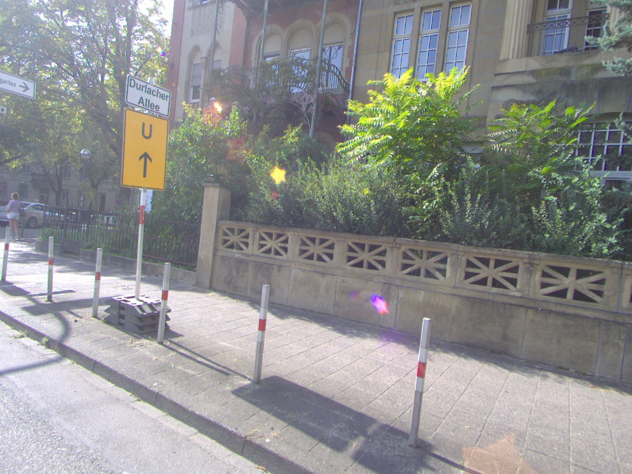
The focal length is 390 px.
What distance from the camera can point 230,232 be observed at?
775cm

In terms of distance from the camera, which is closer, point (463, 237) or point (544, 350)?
point (544, 350)

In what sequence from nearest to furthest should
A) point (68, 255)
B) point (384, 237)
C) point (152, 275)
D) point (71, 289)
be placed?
point (384, 237) → point (71, 289) → point (152, 275) → point (68, 255)

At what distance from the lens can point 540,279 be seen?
5.12 m

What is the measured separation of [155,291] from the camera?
23.5 ft

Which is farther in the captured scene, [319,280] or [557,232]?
[319,280]

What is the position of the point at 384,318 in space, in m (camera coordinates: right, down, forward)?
(1.07, 1.22, 6.06)

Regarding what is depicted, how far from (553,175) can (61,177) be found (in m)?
55.0

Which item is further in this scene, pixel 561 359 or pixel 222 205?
pixel 222 205

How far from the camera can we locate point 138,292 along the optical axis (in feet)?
22.7

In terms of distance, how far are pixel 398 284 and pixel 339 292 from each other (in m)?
1.02

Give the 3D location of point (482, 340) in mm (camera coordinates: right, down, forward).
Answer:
(2279, 1374, 5341)

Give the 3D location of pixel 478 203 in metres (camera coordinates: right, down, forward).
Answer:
(2.36, -0.46, 5.68)

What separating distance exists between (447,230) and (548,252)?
1.41m

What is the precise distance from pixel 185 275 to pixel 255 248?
1.85m

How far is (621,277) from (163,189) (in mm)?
5757

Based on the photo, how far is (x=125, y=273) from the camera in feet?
28.6

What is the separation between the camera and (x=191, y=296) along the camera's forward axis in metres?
7.08

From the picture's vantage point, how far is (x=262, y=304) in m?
6.97

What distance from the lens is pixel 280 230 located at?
707 centimetres

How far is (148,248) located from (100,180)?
138 ft

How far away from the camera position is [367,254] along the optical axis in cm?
628

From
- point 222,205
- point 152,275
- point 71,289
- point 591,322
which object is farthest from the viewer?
point 152,275
